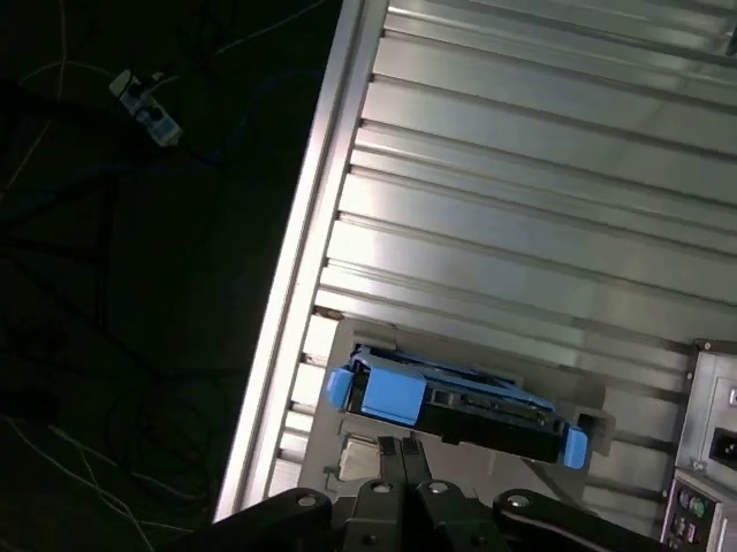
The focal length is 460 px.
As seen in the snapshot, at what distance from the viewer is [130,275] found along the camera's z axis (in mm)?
1198

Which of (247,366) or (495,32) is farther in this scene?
(247,366)

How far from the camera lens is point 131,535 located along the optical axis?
1198 mm

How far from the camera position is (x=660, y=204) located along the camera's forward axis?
365 millimetres

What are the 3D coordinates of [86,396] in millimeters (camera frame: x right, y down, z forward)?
(-748, 304, 1197)

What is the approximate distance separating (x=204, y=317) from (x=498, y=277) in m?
0.993

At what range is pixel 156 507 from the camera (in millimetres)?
1196

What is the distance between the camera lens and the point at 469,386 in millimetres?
238

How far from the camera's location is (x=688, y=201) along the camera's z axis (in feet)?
1.196

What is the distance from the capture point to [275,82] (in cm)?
121.6

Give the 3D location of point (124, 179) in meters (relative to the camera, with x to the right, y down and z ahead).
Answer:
(-0.650, -0.272, 1.205)

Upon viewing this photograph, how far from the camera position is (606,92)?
370 millimetres

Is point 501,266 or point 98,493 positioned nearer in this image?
point 501,266

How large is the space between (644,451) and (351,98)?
36.9 centimetres

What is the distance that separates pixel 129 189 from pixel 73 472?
770mm

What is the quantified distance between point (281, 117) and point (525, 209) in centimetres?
99.4

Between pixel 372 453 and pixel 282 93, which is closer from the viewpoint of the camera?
pixel 372 453

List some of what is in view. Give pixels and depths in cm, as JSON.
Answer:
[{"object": "grey cradle", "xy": [346, 339], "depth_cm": 35.8}]
